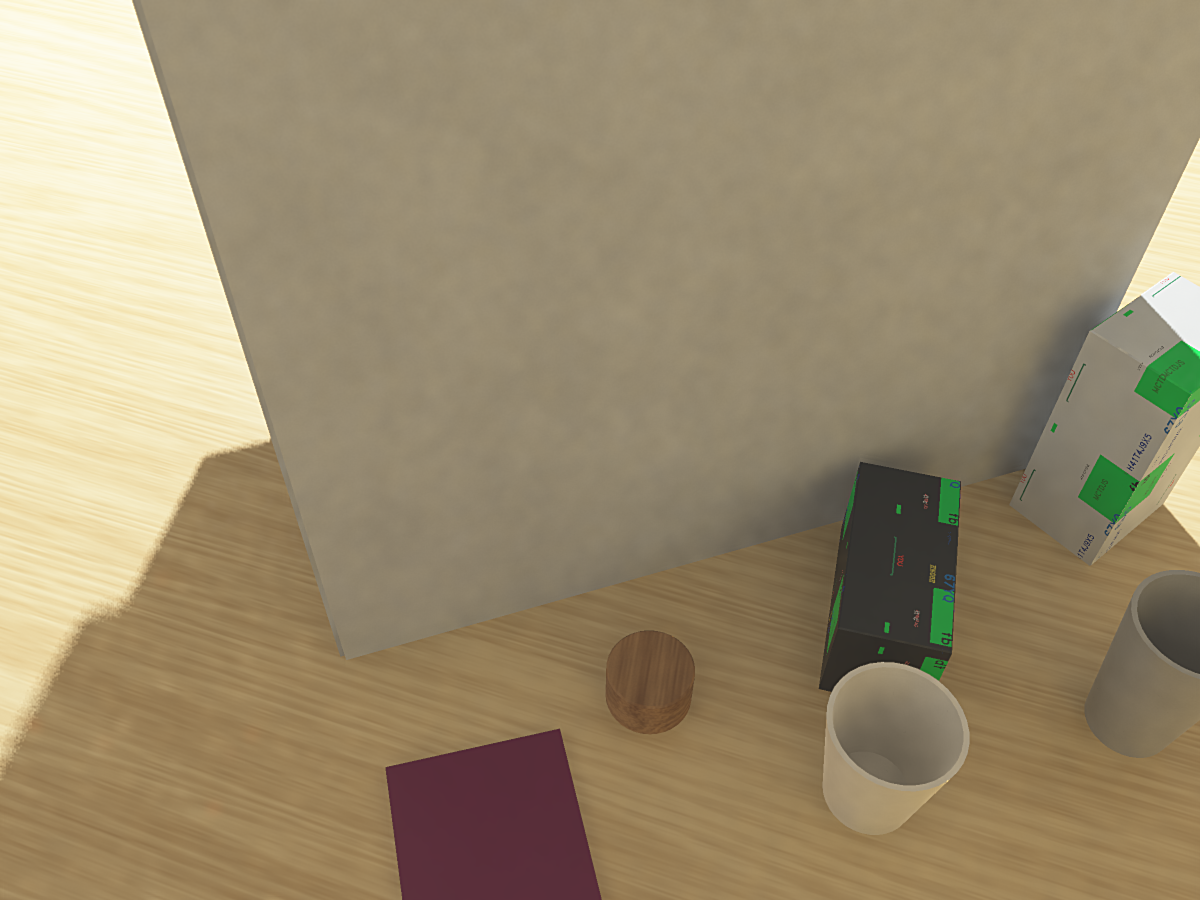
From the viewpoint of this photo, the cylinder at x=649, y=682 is 63 cm away.
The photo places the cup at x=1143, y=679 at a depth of 58 cm.
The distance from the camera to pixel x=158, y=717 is 65 cm.
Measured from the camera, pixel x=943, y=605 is 63 cm away.
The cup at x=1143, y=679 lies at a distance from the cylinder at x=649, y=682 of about 26 cm.
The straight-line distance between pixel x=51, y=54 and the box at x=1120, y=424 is 108 cm.
